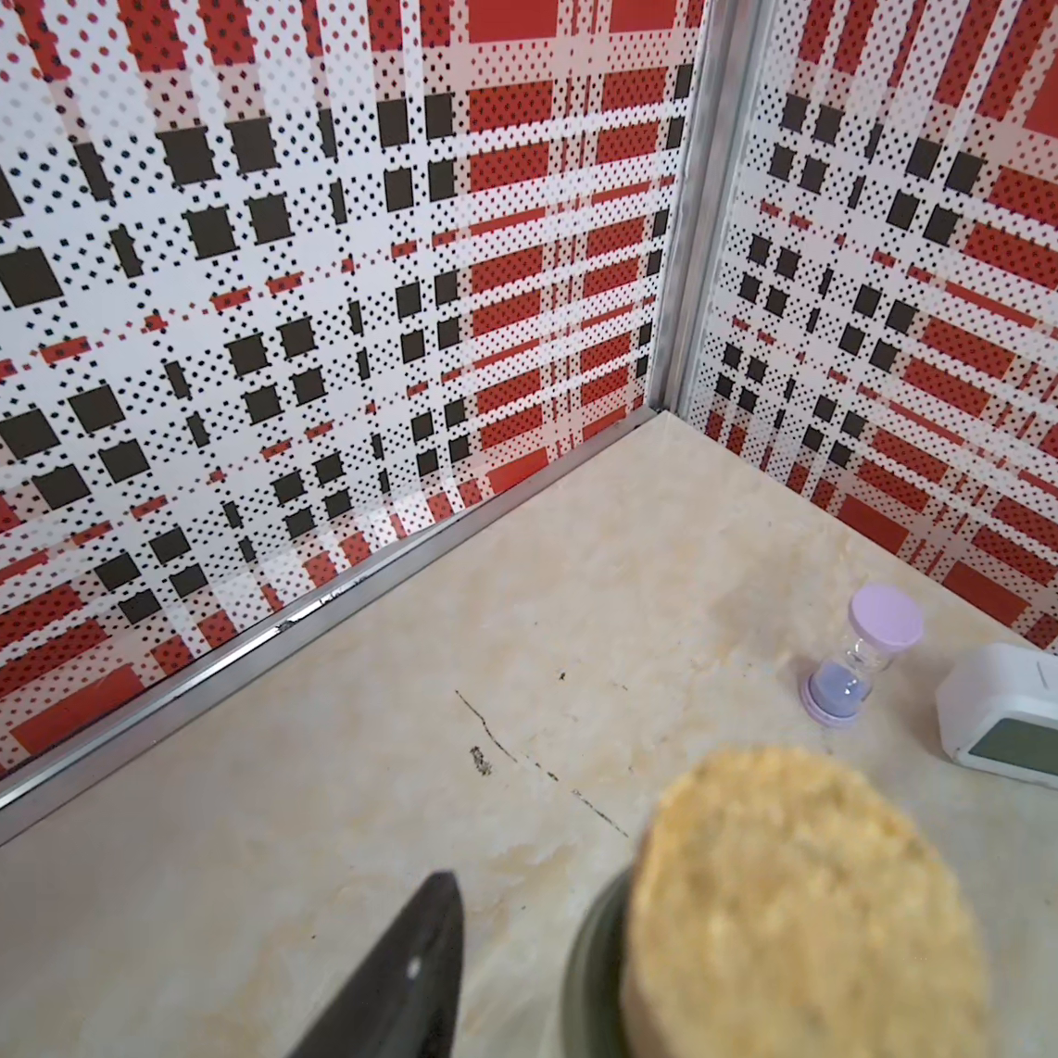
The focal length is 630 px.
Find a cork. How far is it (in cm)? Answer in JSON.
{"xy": [799, 1009], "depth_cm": 5.2}
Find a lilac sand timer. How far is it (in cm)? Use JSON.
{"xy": [887, 627], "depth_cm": 37.9}
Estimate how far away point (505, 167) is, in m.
0.422
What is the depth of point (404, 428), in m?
0.490
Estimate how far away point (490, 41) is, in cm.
36.4
